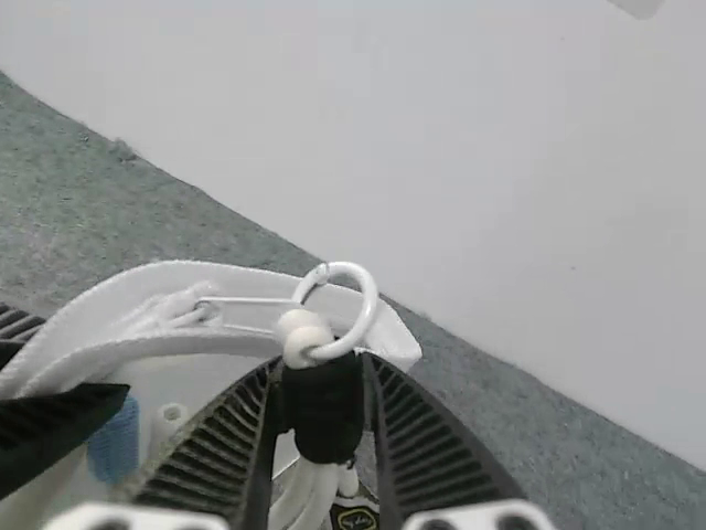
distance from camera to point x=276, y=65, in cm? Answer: 49.0 cm
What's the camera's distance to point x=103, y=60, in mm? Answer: 555 mm
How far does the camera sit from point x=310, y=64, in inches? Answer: 18.8 in
